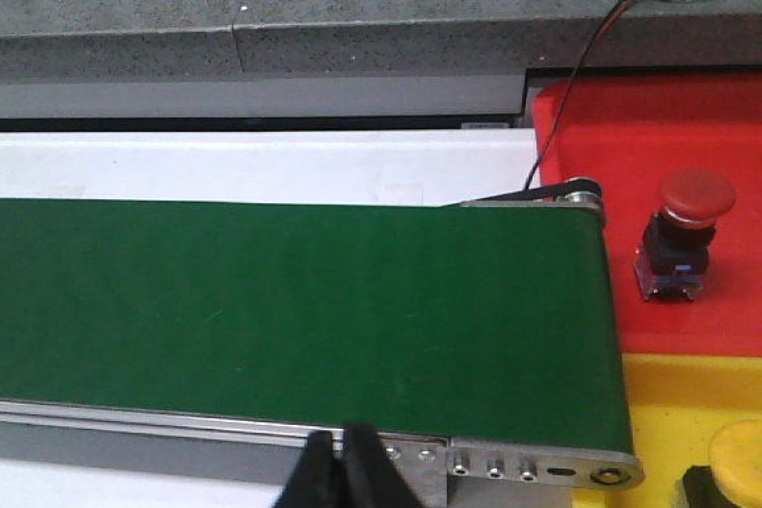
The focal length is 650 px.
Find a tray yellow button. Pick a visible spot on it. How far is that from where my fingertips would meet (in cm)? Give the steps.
Where the fingertips would meet: at (353, 479), depth ~ 11.7 cm
Tray yellow button: at (729, 495), depth ~ 25.7 cm
Forward = object depth - fingertip depth = 25.7 - 11.7 = 14.0 cm
Right of the fingertips ~ 15.2 cm
Down from the fingertips ~ 4.4 cm
Total distance = sqrt(forward**2 + right**2 + down**2) = sqrt(14.0**2 + 15.2**2 + 4.4**2) = 21.1 cm
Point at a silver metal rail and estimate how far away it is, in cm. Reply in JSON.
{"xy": [183, 428], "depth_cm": 31.3}
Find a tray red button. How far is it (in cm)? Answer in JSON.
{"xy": [683, 231], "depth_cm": 36.1}
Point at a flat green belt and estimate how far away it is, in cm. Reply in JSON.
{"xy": [249, 304], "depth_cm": 34.8}
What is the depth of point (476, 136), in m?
0.530
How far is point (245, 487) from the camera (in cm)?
35.7
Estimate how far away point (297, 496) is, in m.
0.088
